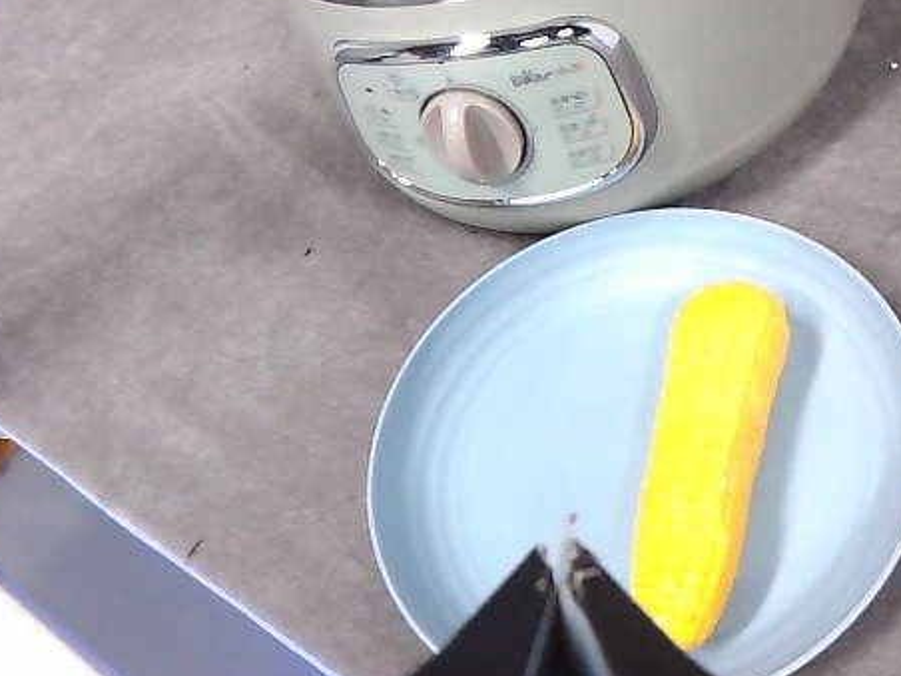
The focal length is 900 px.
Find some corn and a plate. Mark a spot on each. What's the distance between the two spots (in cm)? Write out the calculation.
Corn: at (728, 338), depth ≈ 30.6 cm
Plate: at (519, 405), depth ≈ 36.1 cm
Gap in the image plane ≈ 7.8 cm
Depth gap = 36.1 − 30.6 = 5.5 cm
Distance = √(gap in the image plane² + depth gap²) = √(7.8² + 5.5²) = 9.5 cm
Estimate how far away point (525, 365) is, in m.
0.371
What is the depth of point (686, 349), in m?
0.311
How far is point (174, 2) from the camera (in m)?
0.630
